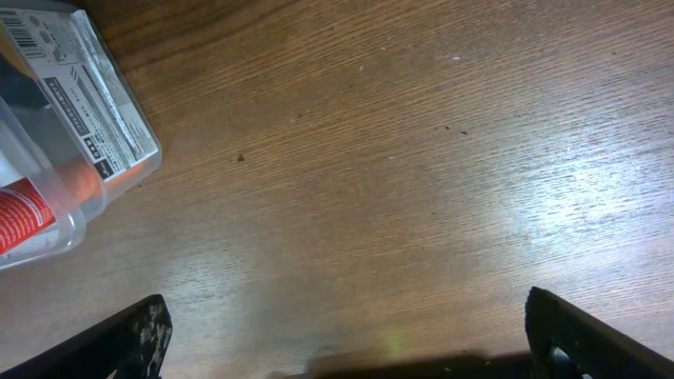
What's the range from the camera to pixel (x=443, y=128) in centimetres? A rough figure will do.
22 cm

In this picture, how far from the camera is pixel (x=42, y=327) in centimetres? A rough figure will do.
36 cm

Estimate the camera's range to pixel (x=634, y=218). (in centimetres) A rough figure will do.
22 cm

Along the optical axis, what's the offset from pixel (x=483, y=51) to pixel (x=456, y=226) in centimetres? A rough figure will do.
5 cm

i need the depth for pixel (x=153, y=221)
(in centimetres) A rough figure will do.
28 cm

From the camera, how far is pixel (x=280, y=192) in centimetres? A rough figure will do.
25 cm

